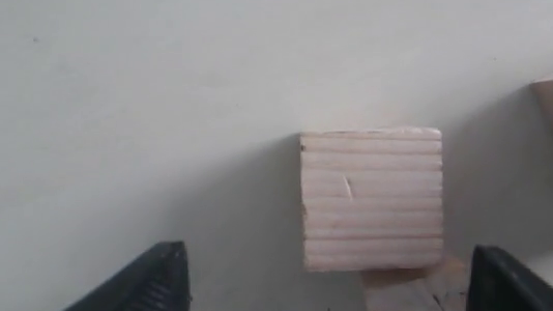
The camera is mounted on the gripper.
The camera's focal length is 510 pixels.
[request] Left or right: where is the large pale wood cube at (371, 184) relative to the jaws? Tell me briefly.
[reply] To reach the large pale wood cube at (371, 184), the hand has to go right.
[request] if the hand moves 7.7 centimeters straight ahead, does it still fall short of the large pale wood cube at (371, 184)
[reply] No.
